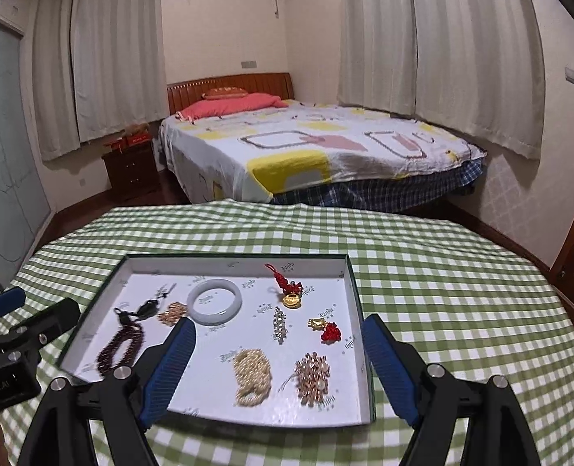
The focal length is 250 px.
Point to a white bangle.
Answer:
[214,301]

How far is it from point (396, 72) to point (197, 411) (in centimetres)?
195.4

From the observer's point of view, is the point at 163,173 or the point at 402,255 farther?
the point at 163,173

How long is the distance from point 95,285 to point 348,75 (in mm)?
2199

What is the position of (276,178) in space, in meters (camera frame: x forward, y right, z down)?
(0.584, -0.024, -0.127)

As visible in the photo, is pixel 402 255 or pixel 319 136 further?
pixel 319 136

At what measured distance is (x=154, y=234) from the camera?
17.49 inches

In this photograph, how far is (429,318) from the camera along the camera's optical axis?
26.2cm

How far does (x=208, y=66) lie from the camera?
6.899 ft

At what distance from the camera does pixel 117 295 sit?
0.994 ft

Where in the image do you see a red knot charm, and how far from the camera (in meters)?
(287, 292), 0.298 meters

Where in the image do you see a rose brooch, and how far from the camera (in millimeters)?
[313, 375], 202 millimeters

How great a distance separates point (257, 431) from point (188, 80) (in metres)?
2.739

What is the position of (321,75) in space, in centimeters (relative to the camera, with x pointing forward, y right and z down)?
(218.6, 36.3, -159.9)

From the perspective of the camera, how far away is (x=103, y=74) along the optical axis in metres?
1.477

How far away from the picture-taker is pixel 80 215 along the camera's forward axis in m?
1.784

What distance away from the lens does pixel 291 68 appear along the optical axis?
2494mm

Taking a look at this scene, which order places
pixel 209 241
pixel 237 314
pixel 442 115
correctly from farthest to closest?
1. pixel 442 115
2. pixel 209 241
3. pixel 237 314

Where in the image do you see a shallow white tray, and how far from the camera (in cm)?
(351, 297), 27.7 cm

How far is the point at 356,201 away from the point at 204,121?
136.8 cm

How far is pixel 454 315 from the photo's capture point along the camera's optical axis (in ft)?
0.854
